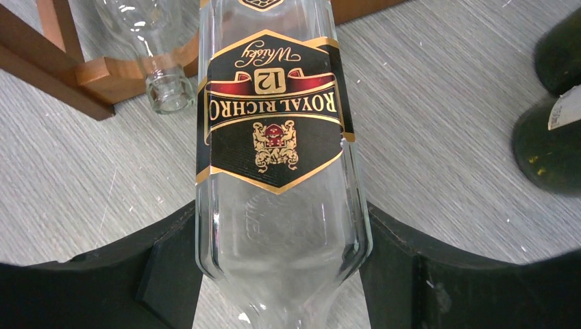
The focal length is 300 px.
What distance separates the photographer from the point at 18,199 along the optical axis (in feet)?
0.738

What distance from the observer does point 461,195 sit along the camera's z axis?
219 millimetres

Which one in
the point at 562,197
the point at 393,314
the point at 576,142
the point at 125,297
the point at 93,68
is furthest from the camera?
the point at 562,197

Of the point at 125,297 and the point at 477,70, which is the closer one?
the point at 125,297

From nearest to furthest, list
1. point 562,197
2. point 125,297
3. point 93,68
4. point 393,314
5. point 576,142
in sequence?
1. point 125,297
2. point 393,314
3. point 576,142
4. point 93,68
5. point 562,197

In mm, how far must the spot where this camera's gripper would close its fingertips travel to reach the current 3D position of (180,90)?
109

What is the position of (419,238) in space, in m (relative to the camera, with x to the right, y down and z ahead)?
(0.042, 0.022, 0.092)

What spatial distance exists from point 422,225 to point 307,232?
14.6 centimetres

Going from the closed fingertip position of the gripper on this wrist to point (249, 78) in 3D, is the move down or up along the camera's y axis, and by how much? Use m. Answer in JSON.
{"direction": "up", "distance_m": 0.054}

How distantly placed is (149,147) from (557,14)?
0.353 meters

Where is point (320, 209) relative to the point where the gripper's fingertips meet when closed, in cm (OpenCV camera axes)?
(1.5, -0.3, -4.4)

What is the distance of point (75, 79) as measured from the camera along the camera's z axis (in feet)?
0.640

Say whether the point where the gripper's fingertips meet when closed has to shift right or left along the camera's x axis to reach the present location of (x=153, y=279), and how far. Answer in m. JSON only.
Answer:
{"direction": "left", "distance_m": 0.035}

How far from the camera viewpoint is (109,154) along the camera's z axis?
231 mm

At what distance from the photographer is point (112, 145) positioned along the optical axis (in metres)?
0.232

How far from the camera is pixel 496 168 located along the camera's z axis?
223mm

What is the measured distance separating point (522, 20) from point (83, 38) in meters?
0.373

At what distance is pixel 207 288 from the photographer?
210 mm

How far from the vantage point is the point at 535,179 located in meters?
0.211

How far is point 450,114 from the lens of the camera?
23.2cm

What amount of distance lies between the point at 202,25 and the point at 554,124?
0.715 feet

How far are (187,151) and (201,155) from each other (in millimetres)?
126

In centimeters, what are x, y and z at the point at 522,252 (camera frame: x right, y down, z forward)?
(16.9, 6.1, 21.1)

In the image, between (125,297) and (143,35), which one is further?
(143,35)

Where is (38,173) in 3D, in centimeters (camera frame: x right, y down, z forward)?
(-19.4, 0.4, 22.9)

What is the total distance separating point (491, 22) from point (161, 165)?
296 millimetres

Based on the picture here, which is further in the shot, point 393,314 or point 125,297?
point 393,314
